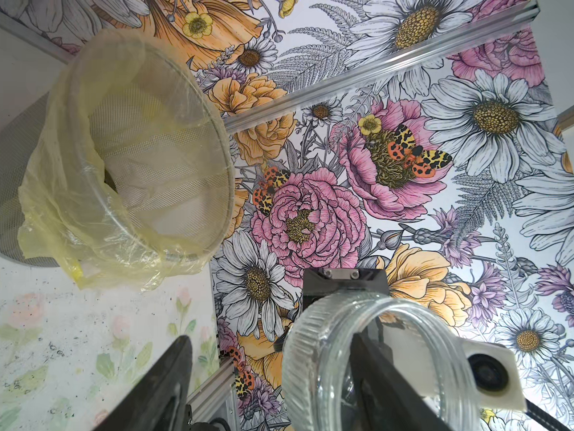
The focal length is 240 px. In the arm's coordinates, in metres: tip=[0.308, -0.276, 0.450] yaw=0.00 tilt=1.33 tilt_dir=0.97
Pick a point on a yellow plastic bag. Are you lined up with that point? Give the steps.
Yellow plastic bag: at (58, 211)
Where the gripper would land if lowered vertically: left of the image
Offset right in the image ≈ -0.006 m, ignoring height (the point only appears right of the landing spot because of the viewpoint)
Offset up in the image ≈ 0.090 m
Image right, in the arm's axes = (cos(yaw), sin(yaw)) = (cos(0.00), sin(0.00)) = (1.000, 0.000)
Image up, in the arm's axes = (-sin(yaw), cos(yaw)) = (0.000, 1.000)
Move = offset right × image right + offset up × image up = -0.006 × (1.000, 0.000) + 0.090 × (0.000, 1.000) = (-0.006, 0.090) m
Goal = tip + move = (0.308, -0.276) + (-0.006, 0.090) = (0.302, -0.186) m
Length of the move = √((-0.006)² + 0.090²) = 0.090 m
Lined up (within 0.02 m)? 0.090 ≥ 0.02, so no
